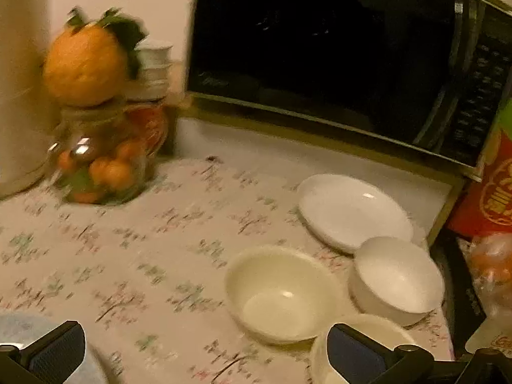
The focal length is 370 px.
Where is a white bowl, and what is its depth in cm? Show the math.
Position in the image: (284, 295)
Edges: (226, 295), (342, 295)
Apparent size = 342 − 226 = 116 px
Actual size ≈ 11.0 cm
Depth = focal length × actual size ÷ apparent size = 370 × 11.0 ÷ 116 = 35.1 cm
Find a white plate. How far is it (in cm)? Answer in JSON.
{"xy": [343, 209], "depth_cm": 52.8}
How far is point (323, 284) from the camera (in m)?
0.35
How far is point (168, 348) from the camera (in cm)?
31.8
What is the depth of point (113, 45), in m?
0.37
